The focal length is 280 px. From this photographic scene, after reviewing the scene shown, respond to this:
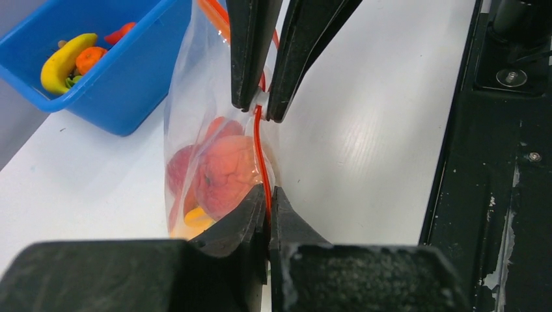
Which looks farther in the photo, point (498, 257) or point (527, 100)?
point (527, 100)

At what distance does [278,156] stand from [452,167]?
20.0 centimetres

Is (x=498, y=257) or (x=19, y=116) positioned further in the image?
(x=19, y=116)

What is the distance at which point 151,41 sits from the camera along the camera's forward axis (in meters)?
0.421

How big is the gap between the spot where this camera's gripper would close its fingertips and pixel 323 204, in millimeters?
191

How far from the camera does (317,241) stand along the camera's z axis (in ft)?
0.256

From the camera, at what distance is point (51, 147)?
520 millimetres

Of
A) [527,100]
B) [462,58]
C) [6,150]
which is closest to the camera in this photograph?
[527,100]

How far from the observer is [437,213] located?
0.290 meters

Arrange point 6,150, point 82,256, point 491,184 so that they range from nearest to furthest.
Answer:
1. point 82,256
2. point 491,184
3. point 6,150

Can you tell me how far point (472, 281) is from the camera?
0.840 ft

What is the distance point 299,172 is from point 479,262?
204mm

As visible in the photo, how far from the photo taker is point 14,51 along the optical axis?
0.509 meters

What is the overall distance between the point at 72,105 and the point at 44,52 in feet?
0.921

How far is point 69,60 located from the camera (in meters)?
0.530

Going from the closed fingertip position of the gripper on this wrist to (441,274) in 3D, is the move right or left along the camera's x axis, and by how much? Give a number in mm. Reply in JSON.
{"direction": "right", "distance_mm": 23}

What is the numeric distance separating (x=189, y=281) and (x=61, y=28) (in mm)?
715

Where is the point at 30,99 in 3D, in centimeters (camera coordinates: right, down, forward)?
(-33.6, -8.0, 37.5)

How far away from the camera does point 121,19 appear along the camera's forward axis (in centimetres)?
61.9

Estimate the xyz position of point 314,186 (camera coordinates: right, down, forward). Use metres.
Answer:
(0.041, 0.033, 0.342)

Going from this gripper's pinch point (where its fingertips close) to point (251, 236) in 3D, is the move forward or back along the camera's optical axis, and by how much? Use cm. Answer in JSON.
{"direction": "back", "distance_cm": 6.7}

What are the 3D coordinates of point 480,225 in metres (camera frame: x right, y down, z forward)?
(0.197, 0.065, 0.275)

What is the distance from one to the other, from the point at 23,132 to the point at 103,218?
13.37 inches

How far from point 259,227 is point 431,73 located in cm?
37.3

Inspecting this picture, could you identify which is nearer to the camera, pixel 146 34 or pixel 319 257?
pixel 319 257

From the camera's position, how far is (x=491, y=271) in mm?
255

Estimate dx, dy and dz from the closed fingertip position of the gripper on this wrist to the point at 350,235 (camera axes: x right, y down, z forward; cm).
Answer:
(8.1, 6.6, 15.5)
